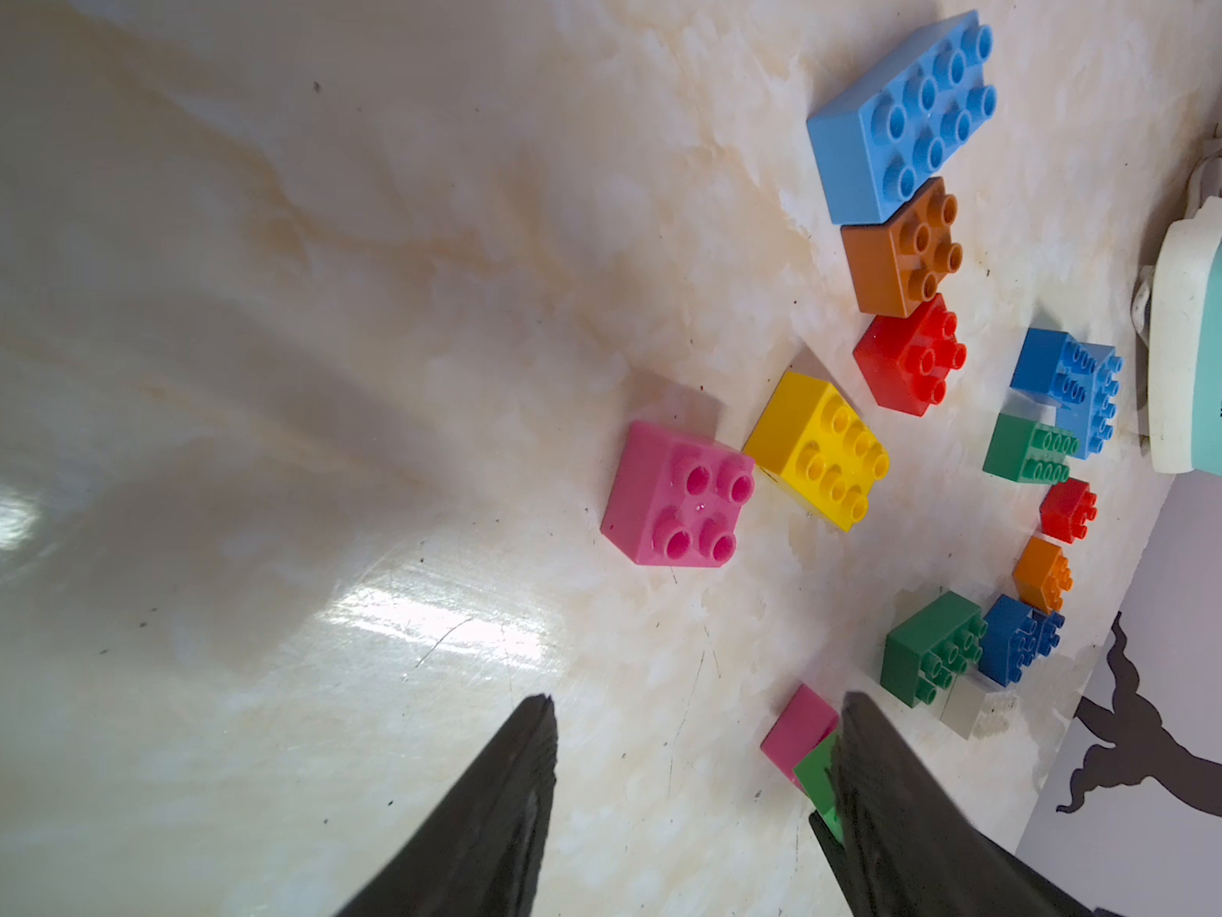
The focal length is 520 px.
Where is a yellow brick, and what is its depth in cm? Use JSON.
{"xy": [819, 447], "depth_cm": 15.9}
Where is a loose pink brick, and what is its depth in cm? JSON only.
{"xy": [677, 495], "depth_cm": 12.8}
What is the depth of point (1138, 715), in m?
0.637
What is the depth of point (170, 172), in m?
0.077
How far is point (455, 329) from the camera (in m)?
0.106
